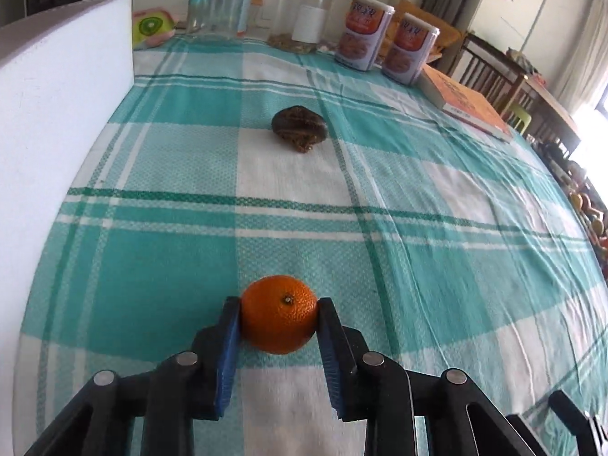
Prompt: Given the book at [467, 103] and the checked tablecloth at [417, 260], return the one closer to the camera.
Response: The checked tablecloth

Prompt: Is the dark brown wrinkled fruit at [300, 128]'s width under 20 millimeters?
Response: No

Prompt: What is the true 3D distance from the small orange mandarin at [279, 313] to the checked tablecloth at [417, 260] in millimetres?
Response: Approx. 117 millimeters

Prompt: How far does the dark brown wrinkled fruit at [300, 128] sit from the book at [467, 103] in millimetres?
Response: Approx. 399 millimeters

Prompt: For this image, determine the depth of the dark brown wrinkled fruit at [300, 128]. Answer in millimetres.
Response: Approx. 194 millimeters

